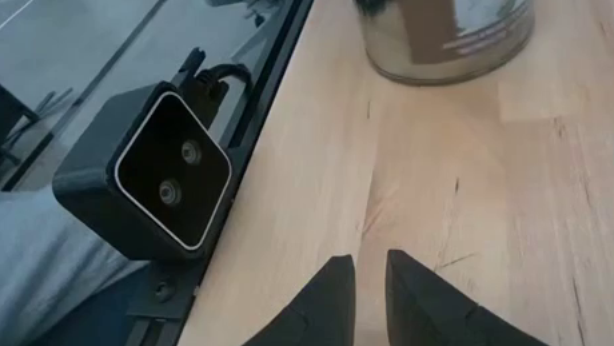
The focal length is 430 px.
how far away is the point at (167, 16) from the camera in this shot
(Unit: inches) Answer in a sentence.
Along the camera's viewing axis, the point at (167, 16) is 95.5 in out.

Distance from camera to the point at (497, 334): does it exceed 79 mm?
No

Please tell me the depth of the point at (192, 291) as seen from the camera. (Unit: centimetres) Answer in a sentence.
The point at (192, 291) appears at a camera distance of 15.4 cm.

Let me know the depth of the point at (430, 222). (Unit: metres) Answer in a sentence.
Looking through the camera, the point at (430, 222) is about 0.143 m away.

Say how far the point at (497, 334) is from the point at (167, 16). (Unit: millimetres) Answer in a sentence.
Between the point at (497, 334) and the point at (167, 16), the distance is 2637 mm.

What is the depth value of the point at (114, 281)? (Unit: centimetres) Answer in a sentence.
The camera sees the point at (114, 281) at a depth of 60.0 cm.

